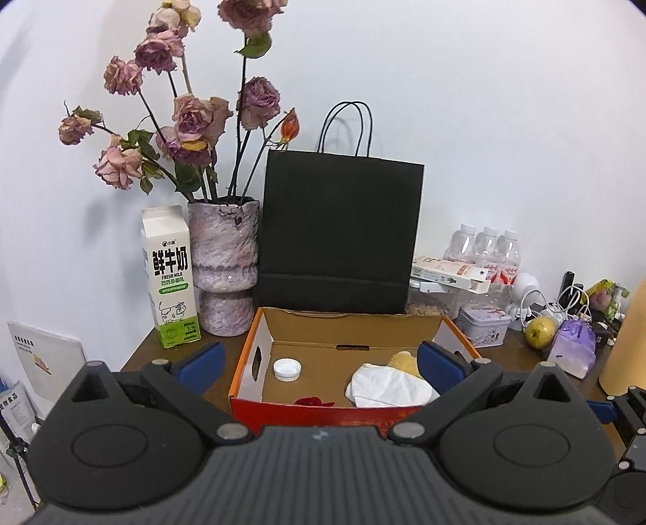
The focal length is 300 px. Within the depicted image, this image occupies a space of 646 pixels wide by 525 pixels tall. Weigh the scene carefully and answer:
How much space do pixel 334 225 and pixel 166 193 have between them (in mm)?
348

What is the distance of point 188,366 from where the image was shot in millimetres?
105

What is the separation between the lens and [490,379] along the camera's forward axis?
0.262 ft

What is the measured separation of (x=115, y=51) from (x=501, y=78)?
0.87 meters

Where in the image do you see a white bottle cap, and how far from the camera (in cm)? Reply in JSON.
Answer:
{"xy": [287, 368], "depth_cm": 41.9}

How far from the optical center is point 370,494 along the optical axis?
41 mm

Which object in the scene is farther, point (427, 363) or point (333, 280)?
point (333, 280)

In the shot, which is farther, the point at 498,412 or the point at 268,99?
the point at 268,99

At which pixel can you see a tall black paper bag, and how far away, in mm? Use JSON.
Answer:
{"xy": [339, 230], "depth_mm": 468}

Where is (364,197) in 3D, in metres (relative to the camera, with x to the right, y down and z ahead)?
(0.067, -0.110, 0.452)

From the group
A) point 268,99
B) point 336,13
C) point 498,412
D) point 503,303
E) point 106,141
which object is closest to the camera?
point 498,412

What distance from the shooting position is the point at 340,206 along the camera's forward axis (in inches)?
18.00

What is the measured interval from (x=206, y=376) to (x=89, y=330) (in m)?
0.77

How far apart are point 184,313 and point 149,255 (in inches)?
4.57

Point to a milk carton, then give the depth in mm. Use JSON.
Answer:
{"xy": [170, 279], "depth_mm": 429}

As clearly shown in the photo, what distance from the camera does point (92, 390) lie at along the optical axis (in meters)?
0.07

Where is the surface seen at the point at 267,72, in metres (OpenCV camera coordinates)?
(-0.103, -0.371, 0.475)

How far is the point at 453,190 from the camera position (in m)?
0.56

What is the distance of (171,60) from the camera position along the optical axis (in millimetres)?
261

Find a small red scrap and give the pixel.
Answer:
(314, 401)

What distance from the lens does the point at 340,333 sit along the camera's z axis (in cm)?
50.3
